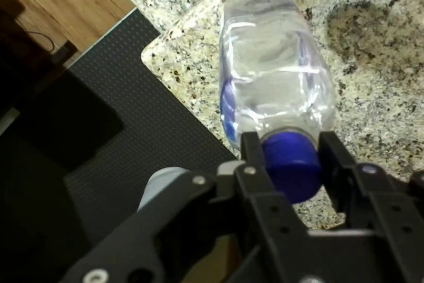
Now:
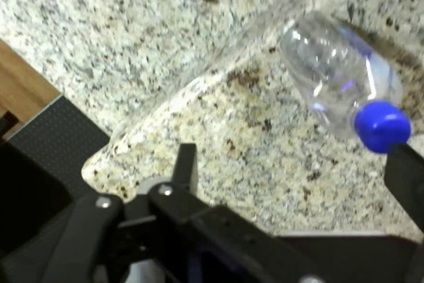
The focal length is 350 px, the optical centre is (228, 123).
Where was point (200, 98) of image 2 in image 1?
out of view
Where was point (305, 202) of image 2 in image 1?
[339, 96]
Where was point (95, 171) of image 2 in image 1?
[152, 54]
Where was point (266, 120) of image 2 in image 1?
[308, 8]
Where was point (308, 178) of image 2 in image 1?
[344, 71]
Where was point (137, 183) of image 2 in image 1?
[188, 67]
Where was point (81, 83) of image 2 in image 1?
out of view
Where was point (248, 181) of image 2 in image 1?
hidden
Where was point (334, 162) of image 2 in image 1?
[371, 57]
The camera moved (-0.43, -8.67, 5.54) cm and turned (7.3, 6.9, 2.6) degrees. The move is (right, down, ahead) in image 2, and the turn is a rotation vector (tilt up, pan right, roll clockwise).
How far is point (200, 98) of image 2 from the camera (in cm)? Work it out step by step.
Match in image 1: out of view, so can't triangulate
Depth ≈ 39.3 cm
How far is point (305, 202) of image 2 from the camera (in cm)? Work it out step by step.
Match in image 1: (339, 96)
Lens distortion: small
Without the rotation = (339, 96) rotated by (-7.3, -6.9, -2.6) degrees = (294, 137)
Disparity in y = 137 − 202 = -65 px
Pixels from centre = 137 − 123 = 14 px
Depth = (focal length × move down − pixels from centre × move ahead) / disparity = (350 × (-8.67) − 14 × 5.54) / (-65) = (-3034.5 − 77.56) / (-65) = -3112.06 / (-65) = 47.9 cm
